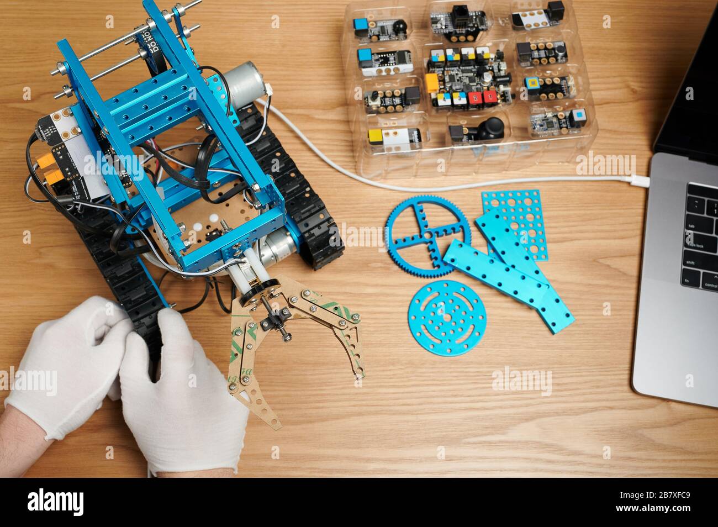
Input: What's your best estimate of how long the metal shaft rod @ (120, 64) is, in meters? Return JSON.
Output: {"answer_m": 0.140}
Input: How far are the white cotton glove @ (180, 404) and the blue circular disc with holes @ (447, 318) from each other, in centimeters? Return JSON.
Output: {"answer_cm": 27.1}
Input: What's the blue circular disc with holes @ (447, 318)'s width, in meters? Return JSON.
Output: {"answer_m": 0.073}
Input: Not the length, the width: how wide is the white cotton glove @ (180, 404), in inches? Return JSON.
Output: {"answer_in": 3.8}
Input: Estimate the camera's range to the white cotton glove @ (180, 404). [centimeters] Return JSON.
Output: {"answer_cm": 83.0}
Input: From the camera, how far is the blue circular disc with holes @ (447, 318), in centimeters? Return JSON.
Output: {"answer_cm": 91.0}
